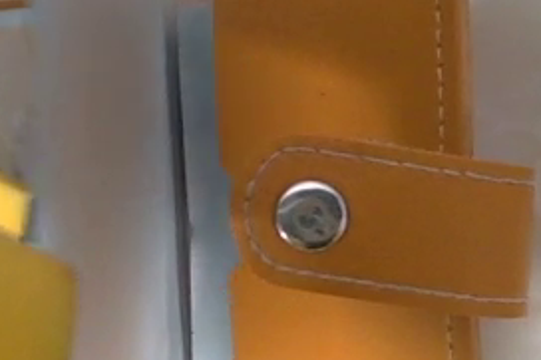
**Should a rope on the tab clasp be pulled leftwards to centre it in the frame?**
yes

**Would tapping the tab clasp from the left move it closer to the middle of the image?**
no

